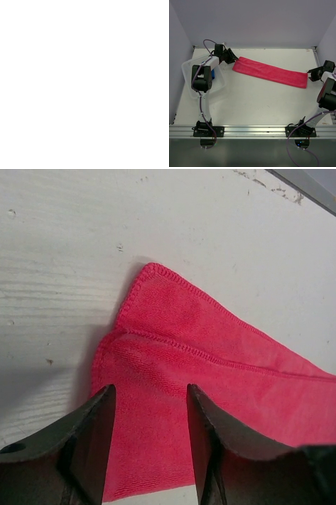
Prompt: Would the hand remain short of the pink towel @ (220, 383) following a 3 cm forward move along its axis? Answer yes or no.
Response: Yes.

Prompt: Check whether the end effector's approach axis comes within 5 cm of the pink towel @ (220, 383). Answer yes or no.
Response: No.

